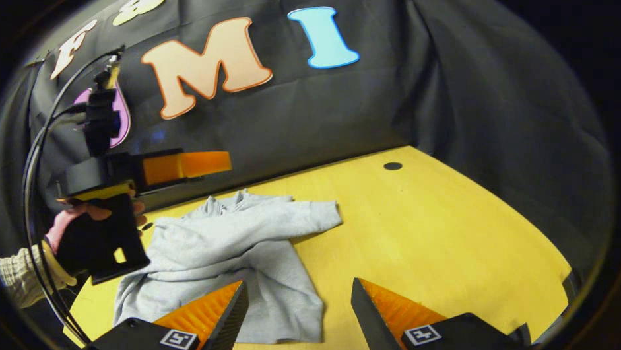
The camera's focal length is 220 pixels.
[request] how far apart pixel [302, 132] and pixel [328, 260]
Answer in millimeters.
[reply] 466mm
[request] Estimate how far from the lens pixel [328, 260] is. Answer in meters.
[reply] 0.298m
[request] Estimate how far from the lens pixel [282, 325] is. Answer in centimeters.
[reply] 18.4cm
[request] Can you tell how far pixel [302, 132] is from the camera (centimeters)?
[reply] 65.1cm
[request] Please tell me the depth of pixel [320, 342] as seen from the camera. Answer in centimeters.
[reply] 16.5cm
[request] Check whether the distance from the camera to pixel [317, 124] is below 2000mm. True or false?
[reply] true
